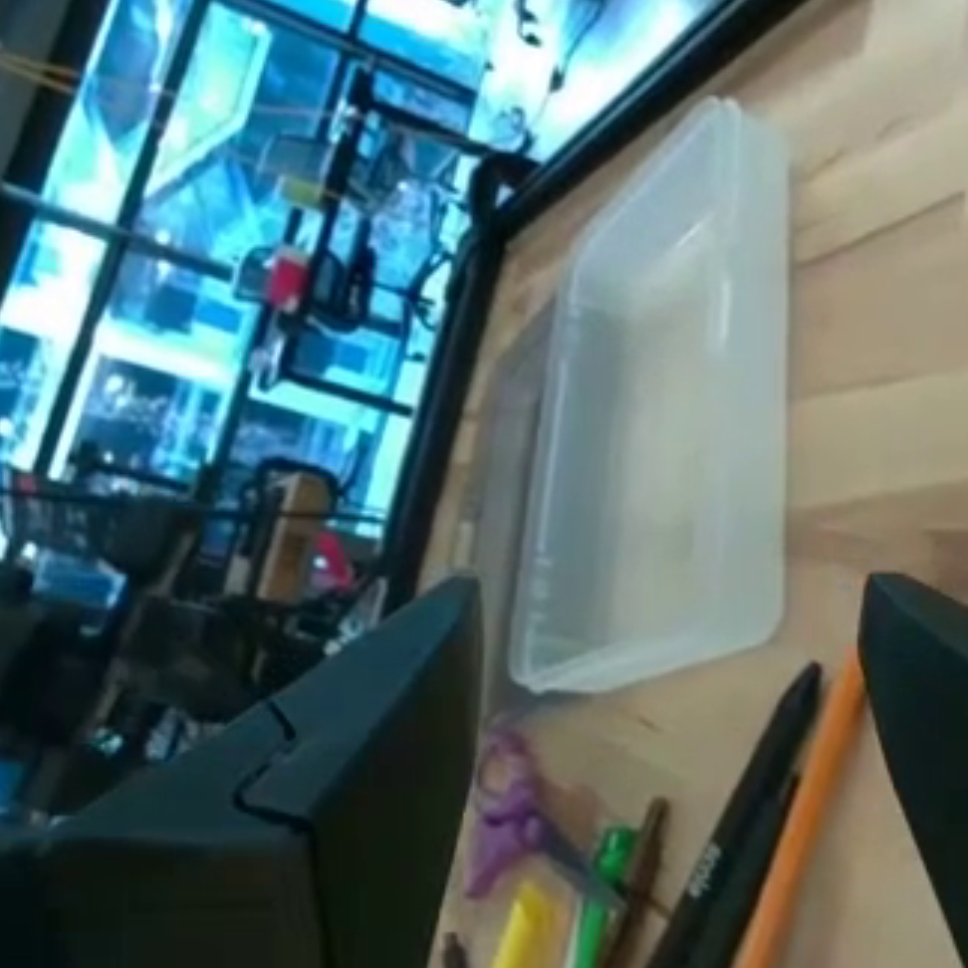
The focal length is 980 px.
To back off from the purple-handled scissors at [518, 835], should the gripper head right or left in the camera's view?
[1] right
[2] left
1

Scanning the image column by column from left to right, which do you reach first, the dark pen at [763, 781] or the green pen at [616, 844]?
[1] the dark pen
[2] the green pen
2

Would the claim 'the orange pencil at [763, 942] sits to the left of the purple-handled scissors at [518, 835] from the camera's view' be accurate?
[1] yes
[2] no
2

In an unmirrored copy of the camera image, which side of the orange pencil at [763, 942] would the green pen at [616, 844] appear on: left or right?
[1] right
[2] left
2

